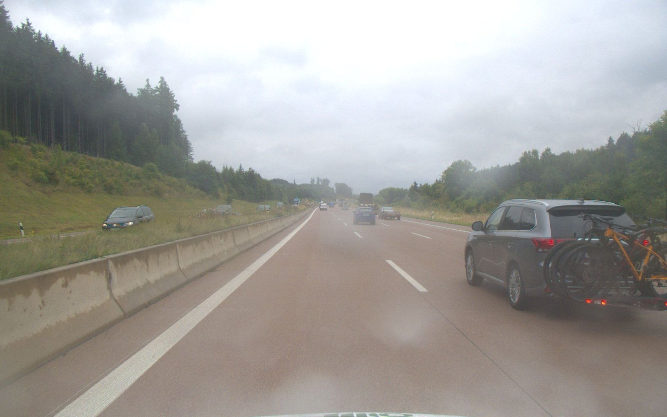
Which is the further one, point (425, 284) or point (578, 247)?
point (425, 284)

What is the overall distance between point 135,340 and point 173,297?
3.11m

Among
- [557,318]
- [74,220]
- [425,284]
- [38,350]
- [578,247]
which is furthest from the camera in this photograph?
[74,220]

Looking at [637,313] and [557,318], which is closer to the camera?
[637,313]

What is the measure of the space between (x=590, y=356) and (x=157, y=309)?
5905 mm

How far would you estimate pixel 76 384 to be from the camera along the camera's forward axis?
191 inches

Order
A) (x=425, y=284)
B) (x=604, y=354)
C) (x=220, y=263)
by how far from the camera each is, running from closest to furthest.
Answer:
(x=604, y=354) → (x=425, y=284) → (x=220, y=263)

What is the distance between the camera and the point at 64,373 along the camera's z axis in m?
5.19

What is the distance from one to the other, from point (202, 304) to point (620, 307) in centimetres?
587

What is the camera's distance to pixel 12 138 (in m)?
78.5

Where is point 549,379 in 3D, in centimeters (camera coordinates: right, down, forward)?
(191, 150, 508)

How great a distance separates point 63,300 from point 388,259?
1127 cm

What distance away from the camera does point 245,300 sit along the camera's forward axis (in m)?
9.31

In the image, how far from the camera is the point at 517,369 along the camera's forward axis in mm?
5520

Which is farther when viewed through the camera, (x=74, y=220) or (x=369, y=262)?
(x=74, y=220)

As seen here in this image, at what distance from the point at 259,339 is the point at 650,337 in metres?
4.69

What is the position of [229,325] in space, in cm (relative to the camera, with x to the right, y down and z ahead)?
(-142, 149, 732)

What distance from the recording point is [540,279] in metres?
7.90

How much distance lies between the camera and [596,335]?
22.7 feet

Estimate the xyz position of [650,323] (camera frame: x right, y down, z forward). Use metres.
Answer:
(2.98, 1.08, 5.37)

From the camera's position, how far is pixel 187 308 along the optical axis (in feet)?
27.9

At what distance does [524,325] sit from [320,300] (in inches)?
131

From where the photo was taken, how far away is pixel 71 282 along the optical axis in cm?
639
